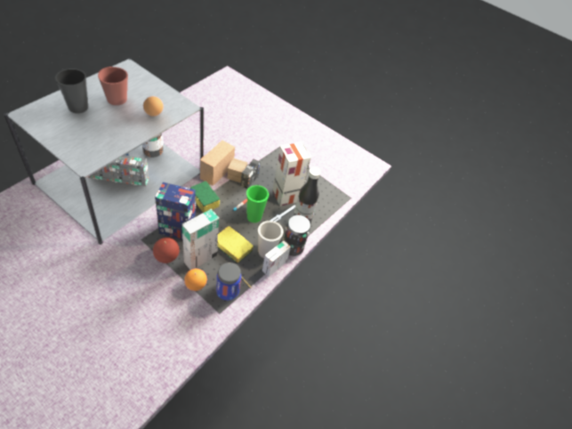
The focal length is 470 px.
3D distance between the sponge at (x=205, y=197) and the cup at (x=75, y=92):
0.47 meters
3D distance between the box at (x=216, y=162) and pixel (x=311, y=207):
0.34 meters
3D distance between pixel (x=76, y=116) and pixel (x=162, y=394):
0.76 meters
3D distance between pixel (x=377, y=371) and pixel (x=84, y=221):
1.46 meters
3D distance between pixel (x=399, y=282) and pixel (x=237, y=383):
1.00 meters
